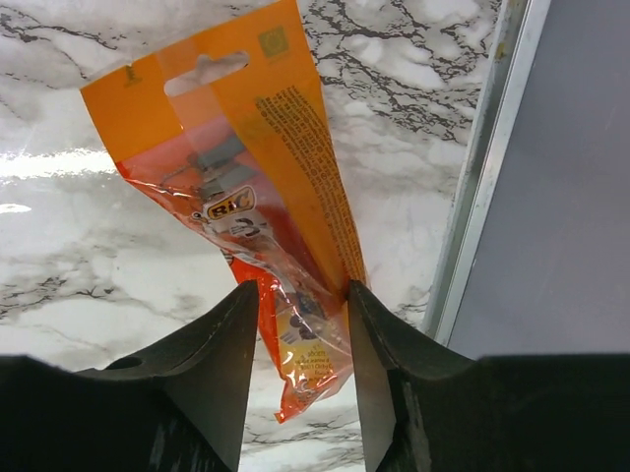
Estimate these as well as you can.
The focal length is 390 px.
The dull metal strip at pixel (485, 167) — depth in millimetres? about 171 millimeters
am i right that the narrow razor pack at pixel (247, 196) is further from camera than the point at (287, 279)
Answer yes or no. no
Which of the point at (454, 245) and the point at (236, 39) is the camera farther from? the point at (454, 245)
